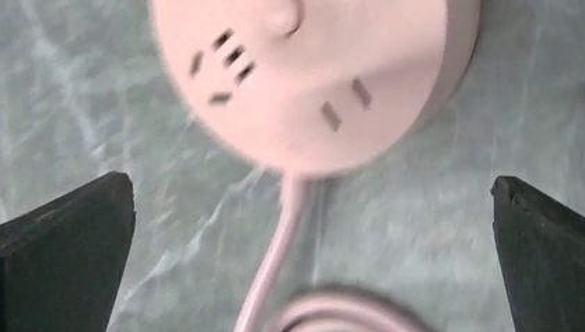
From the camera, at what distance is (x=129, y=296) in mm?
308

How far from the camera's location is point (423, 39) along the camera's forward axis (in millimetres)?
153

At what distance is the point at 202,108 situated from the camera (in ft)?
0.659

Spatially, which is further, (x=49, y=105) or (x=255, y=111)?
(x=49, y=105)

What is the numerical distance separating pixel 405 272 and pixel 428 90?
0.082 metres

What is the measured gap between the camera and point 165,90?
0.248 m

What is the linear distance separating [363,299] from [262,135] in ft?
0.249

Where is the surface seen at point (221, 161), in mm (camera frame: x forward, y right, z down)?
(245, -28, -2)

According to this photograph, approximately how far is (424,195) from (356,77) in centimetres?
5.5

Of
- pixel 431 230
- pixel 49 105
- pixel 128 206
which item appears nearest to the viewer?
pixel 128 206

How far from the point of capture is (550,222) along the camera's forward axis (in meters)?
0.107

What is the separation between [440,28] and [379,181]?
0.071 metres

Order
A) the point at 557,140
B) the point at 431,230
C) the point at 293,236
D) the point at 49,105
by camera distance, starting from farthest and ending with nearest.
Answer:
the point at 49,105 → the point at 293,236 → the point at 431,230 → the point at 557,140

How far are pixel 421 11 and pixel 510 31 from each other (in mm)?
34

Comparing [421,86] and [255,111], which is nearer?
[421,86]

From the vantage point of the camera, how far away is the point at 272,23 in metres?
0.174

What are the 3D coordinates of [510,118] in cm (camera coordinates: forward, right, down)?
(17.6, 6.5, -1.4)

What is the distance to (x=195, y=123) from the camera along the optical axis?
0.245 meters

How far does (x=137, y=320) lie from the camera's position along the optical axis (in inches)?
12.23

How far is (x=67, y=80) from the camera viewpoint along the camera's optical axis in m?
0.279

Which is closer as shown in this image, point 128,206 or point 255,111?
point 128,206

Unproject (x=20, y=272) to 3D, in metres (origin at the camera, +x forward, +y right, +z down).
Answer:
(0.100, -0.043, 0.016)
